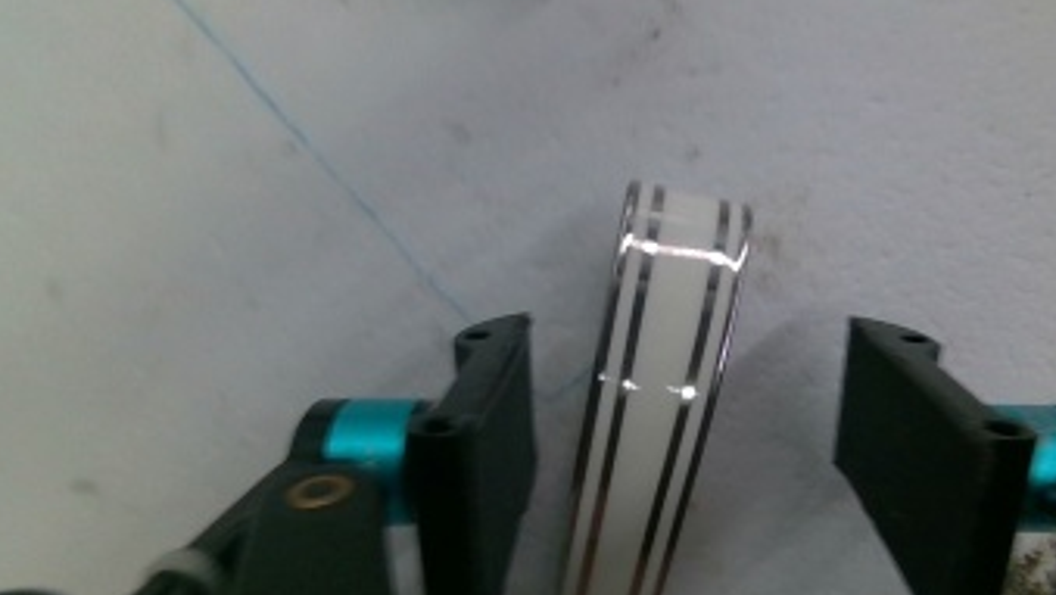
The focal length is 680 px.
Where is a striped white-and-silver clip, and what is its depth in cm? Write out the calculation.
Pixel: (661, 353)
Edge pixels: (584, 426), (703, 450)
Size in pixels = sqrt((703 - 584)^2 + (450 - 426)^2) = 121 px
True size: about 1.6 cm
Depth = focal length * true size / size in pixels = 680 * 1.6 / 121 = 9.0 cm
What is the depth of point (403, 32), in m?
0.11
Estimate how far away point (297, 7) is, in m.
0.11
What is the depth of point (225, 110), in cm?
10.9
